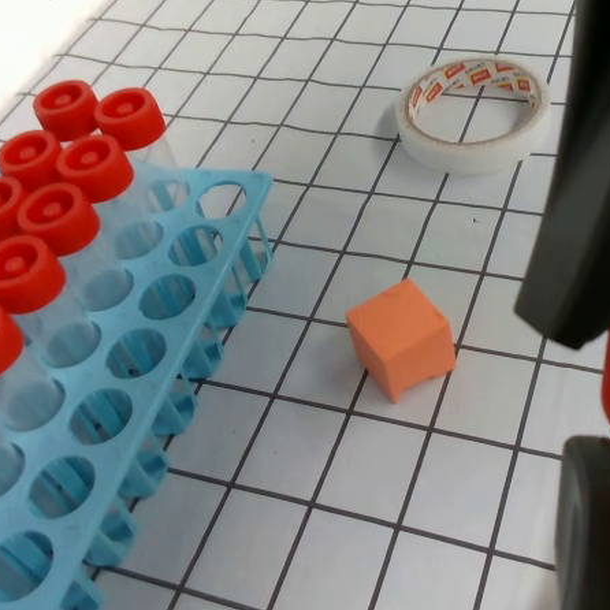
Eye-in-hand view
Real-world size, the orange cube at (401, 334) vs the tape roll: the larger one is the tape roll.
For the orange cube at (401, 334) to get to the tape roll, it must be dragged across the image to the right.
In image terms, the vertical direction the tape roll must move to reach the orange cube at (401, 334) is down.
